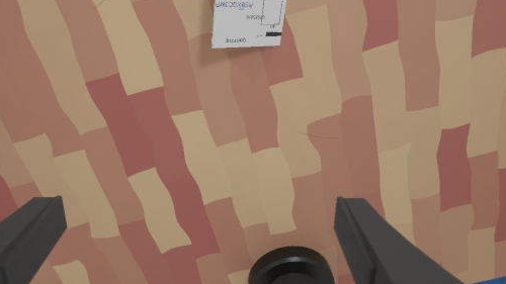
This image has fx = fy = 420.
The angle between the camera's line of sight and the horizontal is 64 deg.
